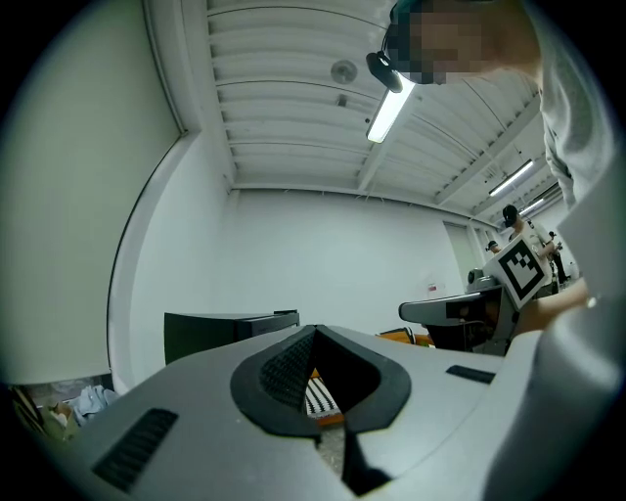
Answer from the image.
Question: How far off is the point at (244, 171) from the point at (189, 285), in cm? Leave out the unit.
Answer: 174

Question: closer to camera: the point at (249, 205) or the point at (428, 204)?
Answer: point at (249, 205)

Question: Range to the point at (189, 285), in cm? Leave out the unit.
Answer: 103

Question: What depth would a depth sensor at the camera report for the point at (417, 234), in cm? Leave out the unit.
Answer: 224

Question: Give an estimate of the distance between the point at (323, 251) and the point at (377, 257). (Unit: cm) Leave out the unit.
Answer: 77

Question: How far does the point at (377, 257) lie from the point of view of this shot, in cm? Leave out the unit.
Answer: 196

